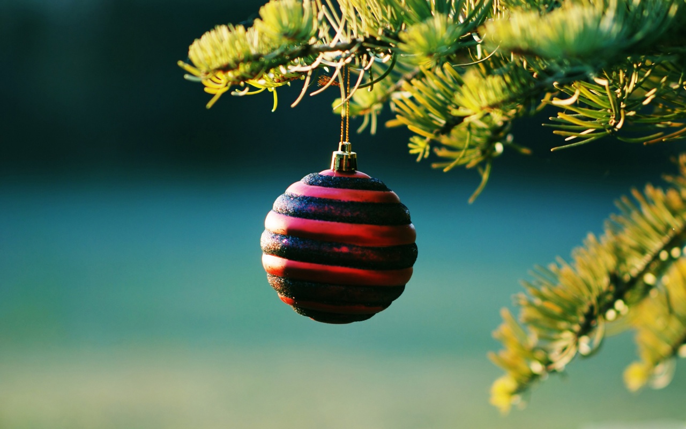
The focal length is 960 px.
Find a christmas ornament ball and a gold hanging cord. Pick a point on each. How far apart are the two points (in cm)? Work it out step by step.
Christmas ornament ball: at (338, 245), depth ≈ 35.8 cm
Gold hanging cord: at (343, 146), depth ≈ 38.9 cm
Difference in the image plane ≈ 3.9 cm
Depth difference = 38.9 − 35.8 = 3.1 cm
Distance = √(difference in the image plane² + depth difference²) = √(3.9² + 3.1²) = 5.0 cm
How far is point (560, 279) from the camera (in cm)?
29.1
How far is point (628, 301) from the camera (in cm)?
28.2
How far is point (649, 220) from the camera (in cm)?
28.5
